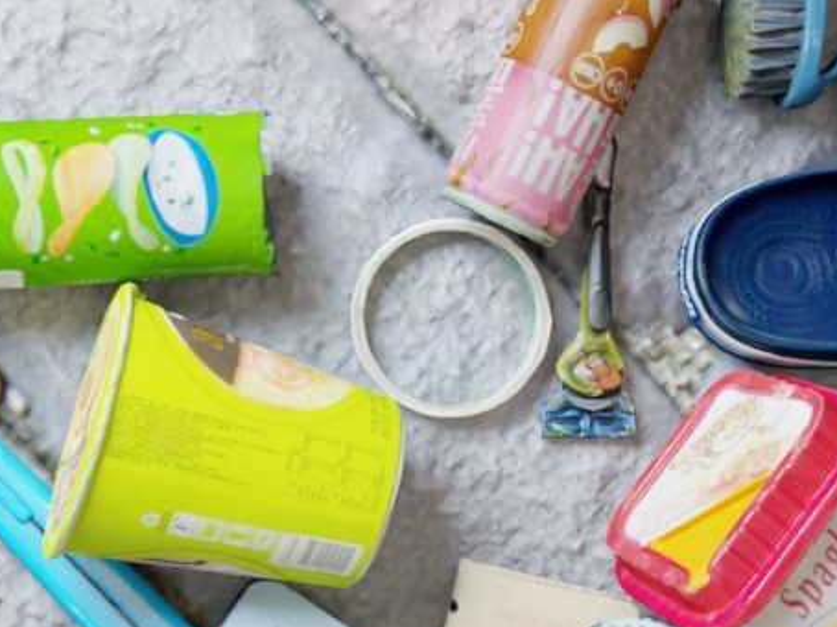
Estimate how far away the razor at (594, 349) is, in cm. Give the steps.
Edges: (611, 141), (609, 440)
True span parallel to the image plane ~ 13.0 cm
Span in pixels = sqrt((611 - 609)**2 + (440 - 141)**2) = 299 px
Focal length ~ 1690 px
Depth = focal length * true span / span in pixels = 1690 * 13.0 / 299 = 73.5 cm
